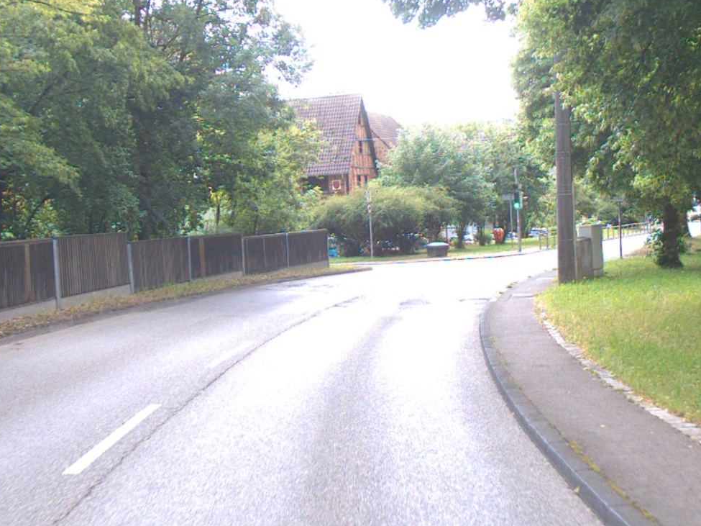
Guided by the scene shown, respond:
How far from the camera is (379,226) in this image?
60.3 m

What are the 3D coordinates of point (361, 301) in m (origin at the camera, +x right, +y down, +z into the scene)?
(0.23, 0.80, 24.99)

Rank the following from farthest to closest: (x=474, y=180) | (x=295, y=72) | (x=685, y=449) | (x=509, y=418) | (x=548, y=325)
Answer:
(x=474, y=180) > (x=295, y=72) > (x=548, y=325) > (x=509, y=418) > (x=685, y=449)

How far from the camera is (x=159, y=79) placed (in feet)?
79.6

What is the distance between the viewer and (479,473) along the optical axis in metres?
7.75

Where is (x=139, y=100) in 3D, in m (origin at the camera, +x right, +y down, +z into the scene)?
(-4.35, -3.19, 23.76)

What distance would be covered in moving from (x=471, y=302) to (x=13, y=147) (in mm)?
10366

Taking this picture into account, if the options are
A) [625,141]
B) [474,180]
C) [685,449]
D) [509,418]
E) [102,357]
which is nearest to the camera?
[685,449]

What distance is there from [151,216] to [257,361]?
1504 cm

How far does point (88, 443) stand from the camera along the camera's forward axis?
28.0 feet

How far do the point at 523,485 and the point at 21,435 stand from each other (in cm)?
390

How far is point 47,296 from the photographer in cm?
1896

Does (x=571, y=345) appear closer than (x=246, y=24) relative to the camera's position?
Yes

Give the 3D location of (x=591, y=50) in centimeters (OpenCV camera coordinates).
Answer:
(344, -289, 1668)

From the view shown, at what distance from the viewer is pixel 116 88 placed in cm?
2319

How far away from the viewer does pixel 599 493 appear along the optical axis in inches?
269

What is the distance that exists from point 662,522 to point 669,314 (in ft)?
35.9

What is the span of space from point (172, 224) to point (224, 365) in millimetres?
18258

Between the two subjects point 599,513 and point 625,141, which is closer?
point 599,513

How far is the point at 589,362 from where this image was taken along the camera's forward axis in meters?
13.1

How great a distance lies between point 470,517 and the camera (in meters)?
6.52

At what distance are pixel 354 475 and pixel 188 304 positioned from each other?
56.6 ft

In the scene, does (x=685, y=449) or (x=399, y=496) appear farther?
(x=685, y=449)
